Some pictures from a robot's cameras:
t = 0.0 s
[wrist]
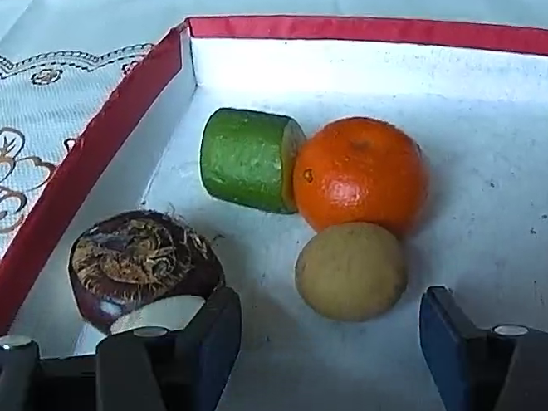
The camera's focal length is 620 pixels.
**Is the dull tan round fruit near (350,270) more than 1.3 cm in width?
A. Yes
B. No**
A

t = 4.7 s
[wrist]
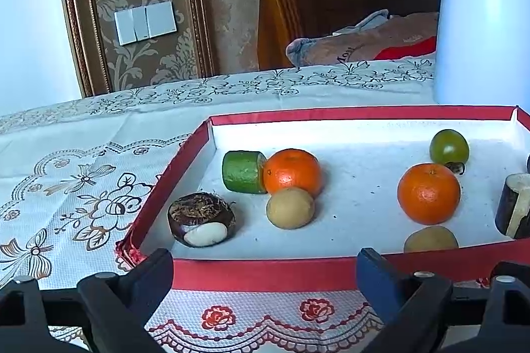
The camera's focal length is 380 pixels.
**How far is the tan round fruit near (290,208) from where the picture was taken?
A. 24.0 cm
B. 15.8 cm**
A

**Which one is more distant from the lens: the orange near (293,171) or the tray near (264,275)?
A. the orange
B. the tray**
A

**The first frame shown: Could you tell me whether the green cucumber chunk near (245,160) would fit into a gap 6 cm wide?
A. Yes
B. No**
A

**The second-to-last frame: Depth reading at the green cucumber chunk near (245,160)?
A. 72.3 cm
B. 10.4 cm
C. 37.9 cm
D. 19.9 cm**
D

